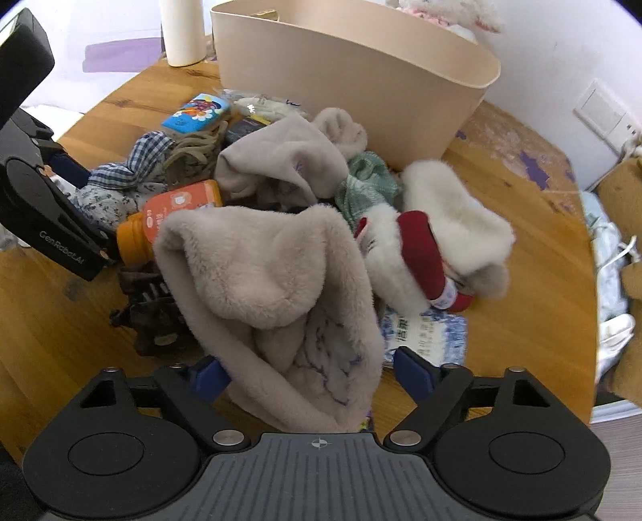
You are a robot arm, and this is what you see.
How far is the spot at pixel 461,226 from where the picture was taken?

21.2 centimetres

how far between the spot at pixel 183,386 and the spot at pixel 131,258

15.7 centimetres

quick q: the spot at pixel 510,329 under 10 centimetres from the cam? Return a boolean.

False

